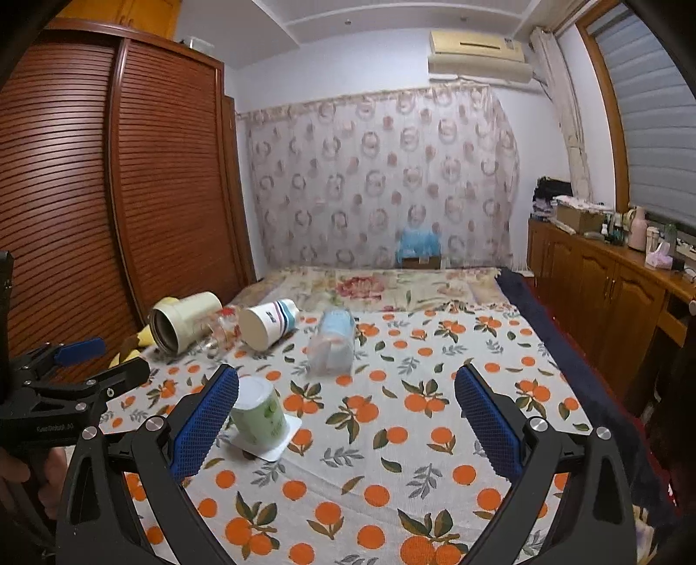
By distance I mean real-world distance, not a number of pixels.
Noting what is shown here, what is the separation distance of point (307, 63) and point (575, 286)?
2.716 metres

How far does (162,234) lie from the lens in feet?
2.948

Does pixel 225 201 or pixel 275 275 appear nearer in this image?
pixel 225 201

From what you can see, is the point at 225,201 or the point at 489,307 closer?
the point at 489,307

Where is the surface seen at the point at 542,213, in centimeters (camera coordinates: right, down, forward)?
(153.2, -62.3, 162.3)

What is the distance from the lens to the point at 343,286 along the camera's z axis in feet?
4.558

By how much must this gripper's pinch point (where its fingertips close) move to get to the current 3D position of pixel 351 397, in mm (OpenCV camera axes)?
(4, 82, 158)

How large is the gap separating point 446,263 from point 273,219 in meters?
1.555

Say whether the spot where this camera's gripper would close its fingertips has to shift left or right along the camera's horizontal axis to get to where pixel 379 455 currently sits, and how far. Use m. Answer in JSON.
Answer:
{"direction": "right", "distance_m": 0.028}

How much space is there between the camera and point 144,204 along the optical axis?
30.67 inches

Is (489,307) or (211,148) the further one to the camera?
(211,148)

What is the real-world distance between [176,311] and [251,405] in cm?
27.5

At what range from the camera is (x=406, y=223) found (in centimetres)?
210.0

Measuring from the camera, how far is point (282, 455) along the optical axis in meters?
0.216

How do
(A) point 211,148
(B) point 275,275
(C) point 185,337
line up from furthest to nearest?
(B) point 275,275 → (A) point 211,148 → (C) point 185,337

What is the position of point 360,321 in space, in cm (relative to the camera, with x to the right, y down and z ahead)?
(2.3, 4.9, 45.3)

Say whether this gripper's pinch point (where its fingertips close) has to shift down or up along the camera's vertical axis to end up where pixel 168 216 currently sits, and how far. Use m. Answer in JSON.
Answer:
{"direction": "up", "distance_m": 0.360}

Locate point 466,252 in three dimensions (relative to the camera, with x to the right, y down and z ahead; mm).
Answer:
(979, -326, 2025)

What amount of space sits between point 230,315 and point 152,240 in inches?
30.17

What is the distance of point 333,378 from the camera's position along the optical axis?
0.322m

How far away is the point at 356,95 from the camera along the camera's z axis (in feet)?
5.787

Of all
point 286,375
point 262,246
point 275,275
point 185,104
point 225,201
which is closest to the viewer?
point 286,375

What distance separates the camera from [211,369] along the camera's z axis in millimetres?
355

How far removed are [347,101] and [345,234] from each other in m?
1.165

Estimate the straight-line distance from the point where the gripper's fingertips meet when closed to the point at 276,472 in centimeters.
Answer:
15.7

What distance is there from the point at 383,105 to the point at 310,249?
1.407 meters

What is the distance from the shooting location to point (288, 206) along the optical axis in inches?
88.06
